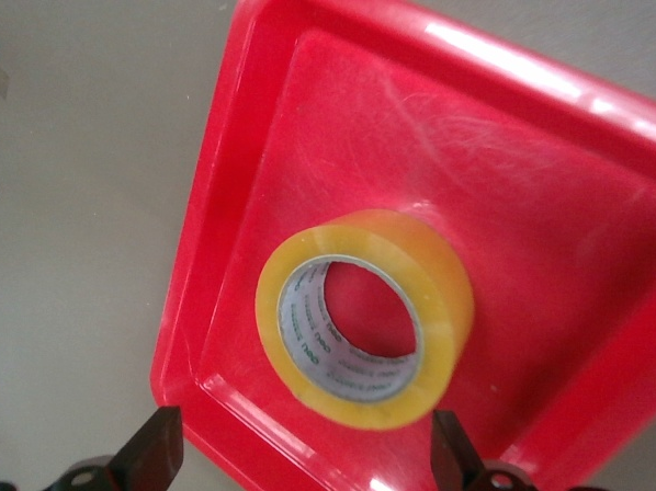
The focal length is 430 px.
**Which way, and how far, should the hand shift sideways to be centered on the tape at pixel [362, 389]?
(A) 1 in left
(B) 1 in right**
B

**Should the hand be moved left or right to match up with the plain red tray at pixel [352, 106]?
(A) right
(B) left**
A

**Tell me the along-axis distance from the gripper's tips to the tape at pixel [362, 389]. [inches] A rough figure will do.**
3 in.

**Approach-axis distance from fingertips to the plain red tray, please.
(A) 14 in
(B) 2 in
(C) 7 in
(D) 3 in**
D

